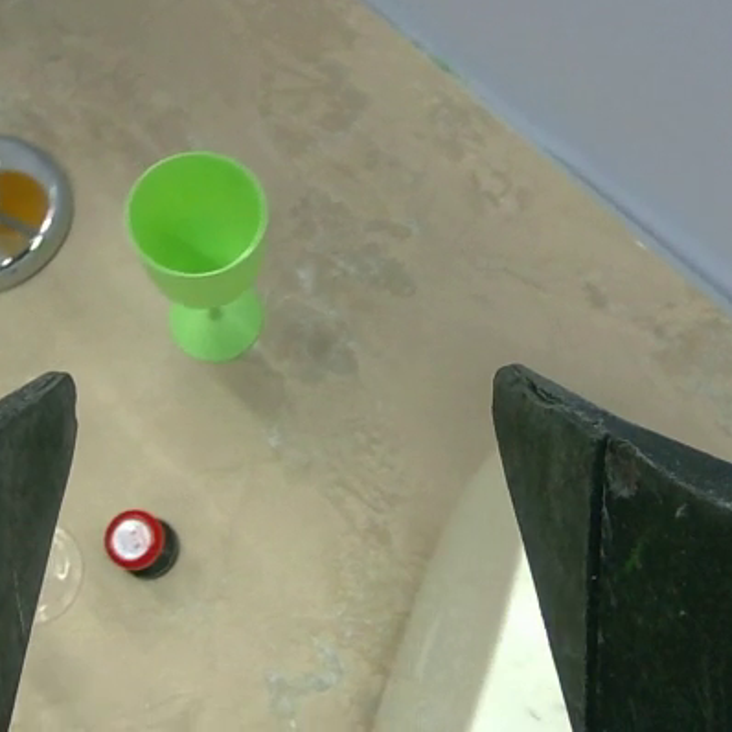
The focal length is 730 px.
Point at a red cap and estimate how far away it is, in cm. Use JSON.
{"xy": [135, 534], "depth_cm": 43.8}
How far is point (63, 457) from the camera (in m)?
0.142
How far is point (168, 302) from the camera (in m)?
0.582
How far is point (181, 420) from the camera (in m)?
0.543
